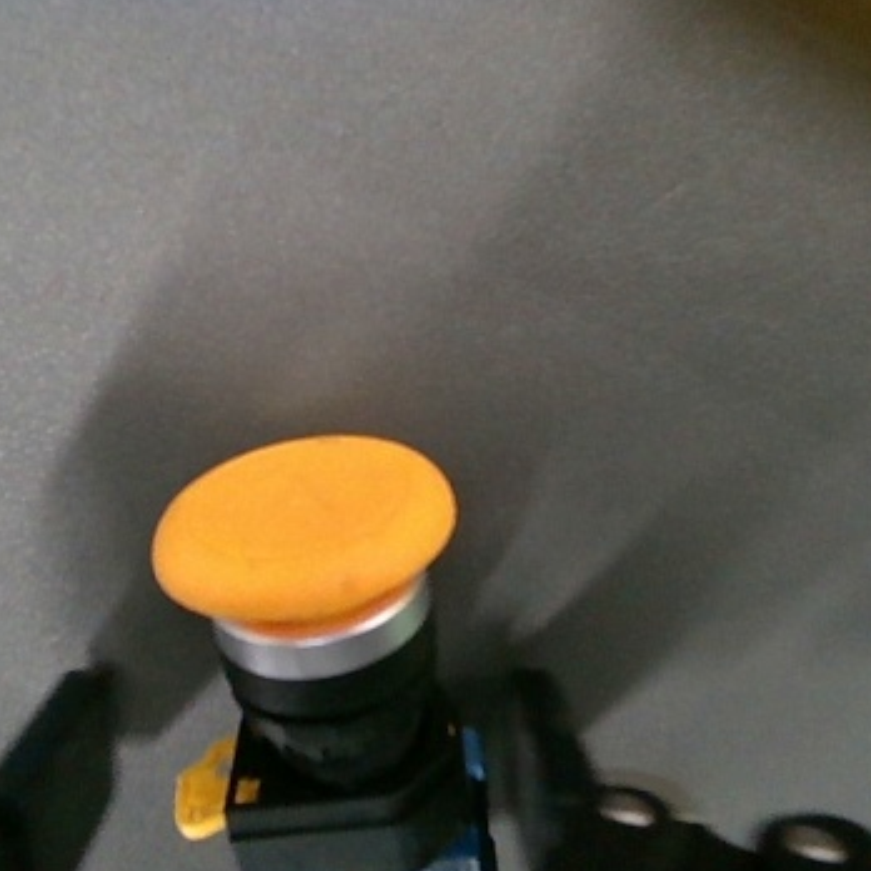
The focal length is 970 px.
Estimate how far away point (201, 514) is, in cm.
12.5
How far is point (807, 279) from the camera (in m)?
0.13
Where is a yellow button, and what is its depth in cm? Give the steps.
Position in the image: (304, 531)
Endpoints: (152, 561), (453, 505)
Size in the image = sqrt((453 - 152)**2 + (561 - 505)**2) = 306 px
Actual size ~ 3.9 cm
Distance from the camera = focal length * actual size / size in the image = 970 * 3.9 / 306 = 12.4 cm
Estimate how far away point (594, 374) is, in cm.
13.5
